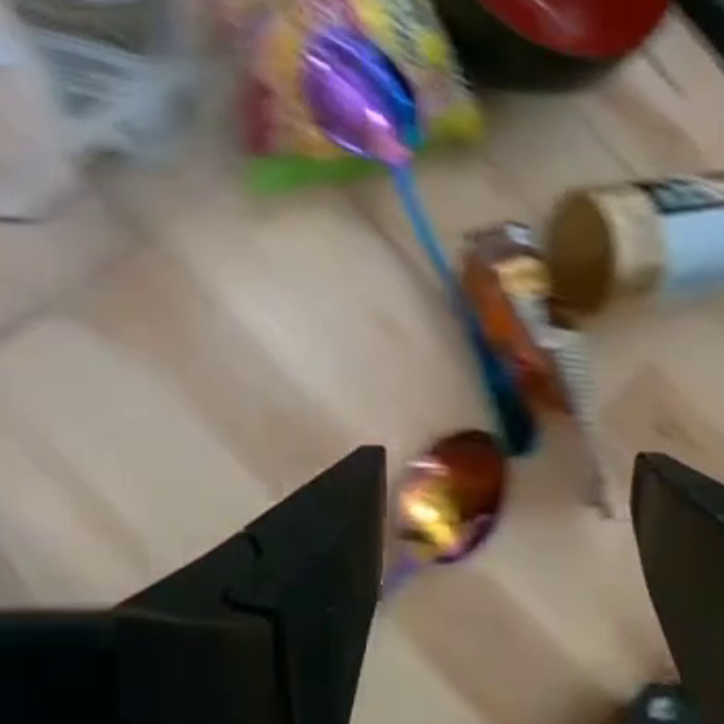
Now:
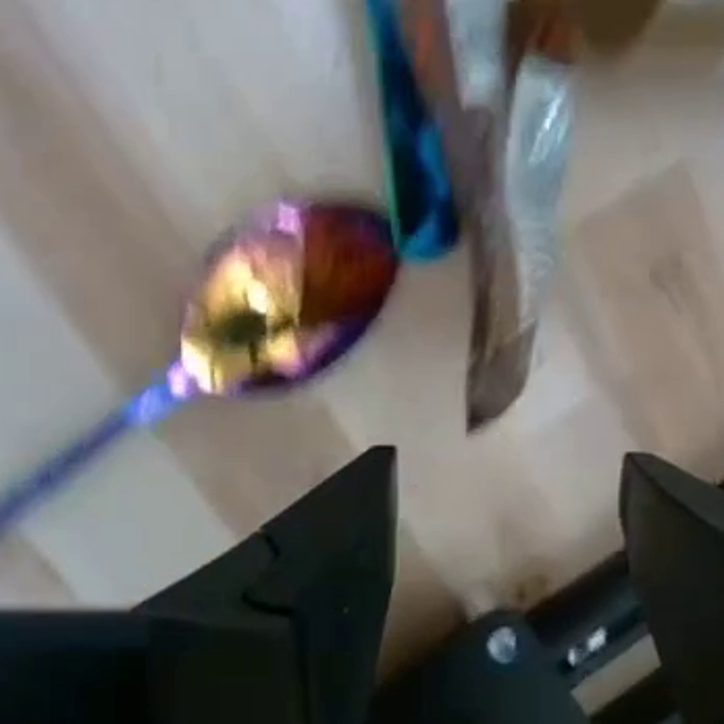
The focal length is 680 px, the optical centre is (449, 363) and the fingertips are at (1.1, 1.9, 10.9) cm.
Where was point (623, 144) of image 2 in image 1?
[615, 362]
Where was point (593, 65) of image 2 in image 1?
[585, 326]
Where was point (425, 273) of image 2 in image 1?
[524, 468]
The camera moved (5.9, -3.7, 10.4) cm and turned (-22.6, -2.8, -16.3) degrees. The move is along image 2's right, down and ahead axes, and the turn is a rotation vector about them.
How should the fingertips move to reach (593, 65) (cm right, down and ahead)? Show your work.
Match in image 1: (585, 326)
Lens distortion: small
Corrected for the turn = (585, 326) rotated by (22.6, 2.8, 16.3) degrees = (681, 89)
Disparity in x = 681 - 593 = 88 px
Pixels from centre = 681 - 449 = 232 px
Depth = (focal length × move right - pixels from centre × move ahead) / disparity = (680 × 5.9 - 232 × 10.4) / 88 = (4012 - 2412.8) / 88 = 1599.2 / 88 = 18.2 cm
Right of the camera = (x - centre x) × depth / focal length = (593 - 449) × 18.2 / 680 = 3.9 cm
Down from the camera = (y - centre y) × depth / focal length = (65 - 363) × 18.2 / 680 = -8.0 cm
Offset = (right, down, depth) - fingertips = (3.9, -8.0, 18.2) - (1.1, 1.9, 10.9) = (2.8, -9.9, 7.3) cm
Between the fingers? no
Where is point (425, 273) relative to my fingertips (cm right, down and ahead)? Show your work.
Match in image 1: (524, 468)
Lens distortion: small
Corrected for the turn = (524, 468) rotated by (22.6, 2.8, 16.3) degrees = (565, 222)
Disparity in x = 565 - 425 = 140 px
Pixels from centre = 565 - 449 = 116 px
Depth = (focal length × move right - pixels from centre × move ahead) / disparity = (680 × 5.9 - 116 × 10.4) / 140 = (4012 - 1206.4) / 140 = 2805.6 / 140 = 20.0 cm
Right of the camera = (x - centre x) × depth / focal length = (425 - 449) × 20.0 / 680 = -0.7 cm
Down from the camera = (y - centre y) × depth / focal length = (273 - 363) × 20.0 / 680 = -2.6 cm
Offset = (right, down, depth) - fingertips = (-0.7, -2.6, 20.0) - (1.1, 1.9, 10.9) = (-1.8, -4.5, 9.1) cm
Between the fingers? no
